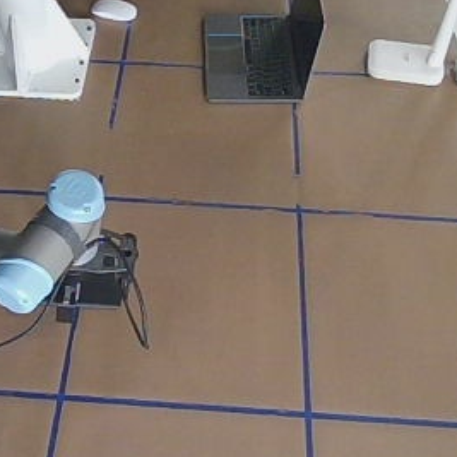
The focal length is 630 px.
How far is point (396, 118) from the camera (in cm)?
138.7
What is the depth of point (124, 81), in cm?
144.3
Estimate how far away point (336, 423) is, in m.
1.000
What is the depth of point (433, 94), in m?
1.419
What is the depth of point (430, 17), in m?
1.573
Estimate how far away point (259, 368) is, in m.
1.052
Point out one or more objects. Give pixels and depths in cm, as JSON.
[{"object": "grey open laptop", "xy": [259, 59], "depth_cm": 147.4}, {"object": "white computer mouse", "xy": [115, 9], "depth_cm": 156.3}, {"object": "white desk lamp", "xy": [396, 60], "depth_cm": 145.4}]
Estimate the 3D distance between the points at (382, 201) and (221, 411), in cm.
53.9
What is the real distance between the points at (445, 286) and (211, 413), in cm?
48.8
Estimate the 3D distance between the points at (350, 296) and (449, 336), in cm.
17.6
